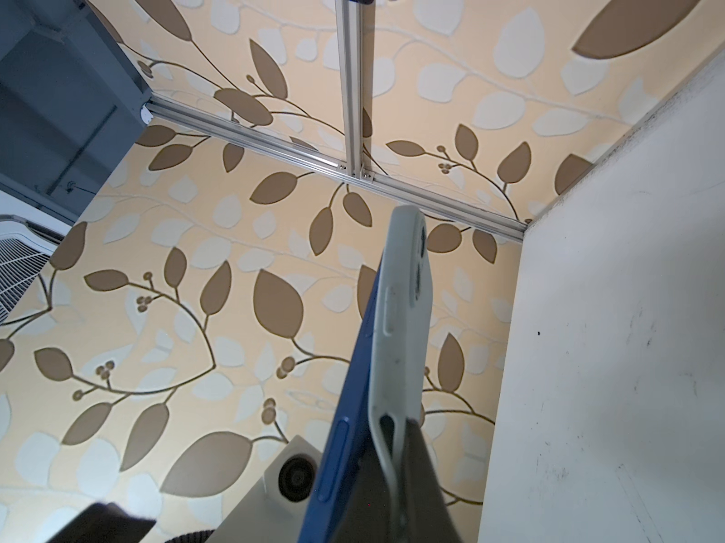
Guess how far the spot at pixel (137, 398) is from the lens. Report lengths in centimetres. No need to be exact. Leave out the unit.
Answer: 60
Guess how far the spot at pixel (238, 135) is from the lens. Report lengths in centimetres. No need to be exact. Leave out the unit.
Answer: 75
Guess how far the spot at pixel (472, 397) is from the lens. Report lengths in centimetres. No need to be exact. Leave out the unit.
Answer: 60
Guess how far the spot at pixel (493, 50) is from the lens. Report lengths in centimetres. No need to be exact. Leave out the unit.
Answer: 38
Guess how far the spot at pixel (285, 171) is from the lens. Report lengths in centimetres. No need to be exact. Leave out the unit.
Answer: 74
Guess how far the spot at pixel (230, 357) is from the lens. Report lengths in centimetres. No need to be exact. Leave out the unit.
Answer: 62
